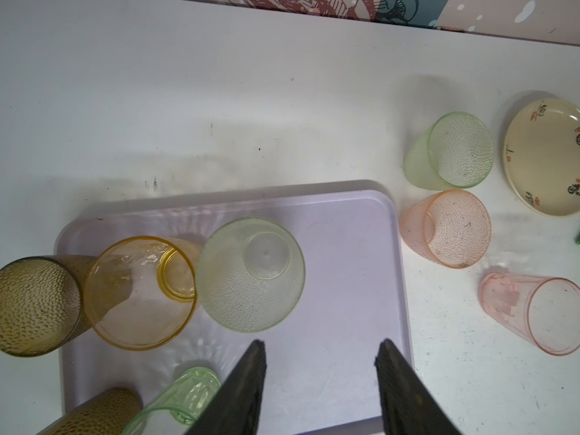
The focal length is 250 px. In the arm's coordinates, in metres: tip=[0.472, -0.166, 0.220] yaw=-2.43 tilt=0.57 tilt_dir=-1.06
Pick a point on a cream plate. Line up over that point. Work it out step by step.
Cream plate: pixel (552, 150)
Going straight down, the gripper lands at: (296, 272)
Gap right in the picture ≈ 0.358 m
Gap up in the picture ≈ 0.153 m
Picture right, in the arm's axes = (cos(yaw), sin(yaw)) = (cos(-2.43), sin(-2.43)) = (-0.757, -0.653)
Picture up, in the arm's axes = (-sin(yaw), cos(yaw)) = (0.653, -0.757)
Move = gap right × picture right + gap up × picture up = 0.358 × (-0.757, -0.653) + 0.153 × (0.653, -0.757) = (-0.171, -0.350) m
New position = tip + move = (0.472, -0.166) + (-0.171, -0.350) = (0.301, -0.516) m
Length of the move = √((-0.171)² + (-0.350)²) = 0.390 m
Lined up already (within 0.02 m)? 0.390 ≥ 0.02, so no
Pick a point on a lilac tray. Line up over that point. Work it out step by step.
Lilac tray: pixel (320, 385)
Going straight down, the gripper lands at: (296, 272)
Gap right in the picture ≈ 0.031 m
Gap up in the picture ≈ -0.125 m
Picture right, in the arm's axes = (cos(yaw), sin(yaw)) = (cos(-2.43), sin(-2.43)) = (-0.757, -0.653)
Picture up, in the arm's axes = (-sin(yaw), cos(yaw)) = (0.653, -0.757)
Move = gap right × picture right + gap up × picture up = 0.031 × (-0.757, -0.653) + (-0.125) × (0.653, -0.757) = (-0.105, 0.074) m
New position = tip + move = (0.472, -0.166) + (-0.105, 0.074) = (0.367, -0.092) m
Length of the move = √((-0.105)² + 0.074²) = 0.128 m
Lined up already (within 0.02 m)? 0.128 ≥ 0.02, so no
